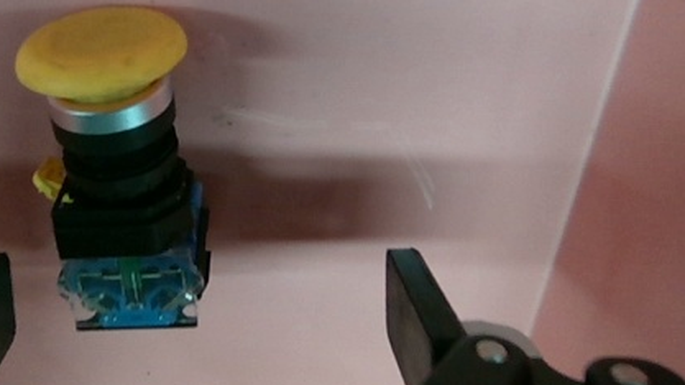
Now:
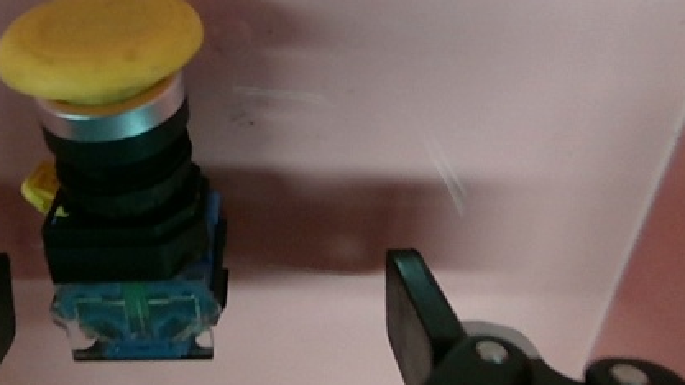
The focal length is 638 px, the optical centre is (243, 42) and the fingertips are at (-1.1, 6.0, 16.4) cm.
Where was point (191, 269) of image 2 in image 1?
[178, 246]
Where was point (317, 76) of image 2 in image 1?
[286, 81]
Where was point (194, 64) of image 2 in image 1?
[180, 70]
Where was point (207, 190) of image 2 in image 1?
[191, 179]
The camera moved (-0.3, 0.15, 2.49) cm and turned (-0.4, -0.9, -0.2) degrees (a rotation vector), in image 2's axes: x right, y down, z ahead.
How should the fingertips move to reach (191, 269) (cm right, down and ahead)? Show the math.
In image 1: (178, 246)
Lens distortion: small
With the camera's turn undone = (178, 246) rotated by (0.4, 0.9, 0.2) degrees = (188, 241)
Disparity in y = 241 − 269 = -28 px
Pixels from centre = 241 − 42 = 199 px
Depth = (focal length × move down − pixels from centre × move ahead) ÷ disparity = (638 × 0.15 − 199 × 2.49) ÷ (-28) = (95.7 − 495.51) ÷ (-28) = -399.81 ÷ (-28) = 14.3 cm
Right of the camera = (x − centre x) × depth ÷ focal length = (191 − 243) × 14.3 ÷ 638 = -1.2 cm
Down from the camera = (y − centre y) × depth ÷ focal length = (269 − 42) × 14.3 ÷ 638 = 5.1 cm
Offset = (right, down, depth) − fingertips = (-1.2, 5.1, 14.3) − (-1.1, 6.0, 16.4) = (-0.1, -0.9, -2.1) cm
Between the fingers? maybe
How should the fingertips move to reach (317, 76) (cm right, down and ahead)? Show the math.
In image 1: (286, 81)
Lens distortion: small
With the camera's turn undone = (286, 81) rotated by (0.4, 0.9, 0.2) degrees = (296, 77)
Disparity in x = 296 − 317 = -21 px
Pixels from centre = 296 − 243 = 53 px
Depth = (focal length × move right − pixels from centre × move ahead) ÷ disparity = (638 × (-0.3) − 53 × 2.49) ÷ (-21) = (-191.4 − 131.97) ÷ (-21) = -323.37 ÷ (-21) = 15.4 cm
Right of the camera = (x − centre x) × depth ÷ focal length = (317 − 243) × 15.4 ÷ 638 = 1.8 cm
Down from the camera = (y − centre y) × depth ÷ focal length = (76 − 42) × 15.4 ÷ 638 = 0.8 cm
Offset = (right, down, depth) − fingertips = (1.8, 0.8, 15.4) − (-1.1, 6.0, 16.4) = (2.9, -5.2, -1.0) cm
Between the fingers? no
